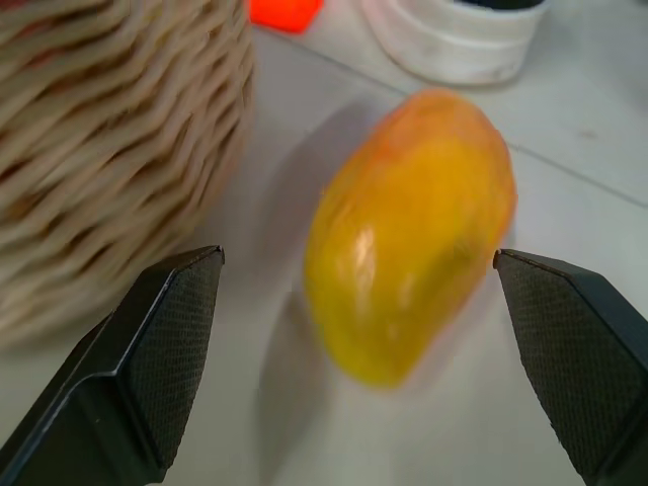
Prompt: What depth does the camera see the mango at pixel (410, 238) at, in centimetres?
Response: The camera is 11 centimetres from the mango at pixel (410, 238).

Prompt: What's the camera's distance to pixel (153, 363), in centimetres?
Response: 6 centimetres.

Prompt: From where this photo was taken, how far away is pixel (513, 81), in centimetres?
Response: It's roughly 22 centimetres from the lens.

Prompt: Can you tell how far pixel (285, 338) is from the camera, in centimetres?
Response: Close to 13 centimetres.

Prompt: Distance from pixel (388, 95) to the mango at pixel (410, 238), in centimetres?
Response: About 12 centimetres.

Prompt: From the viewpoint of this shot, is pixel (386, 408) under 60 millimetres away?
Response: no

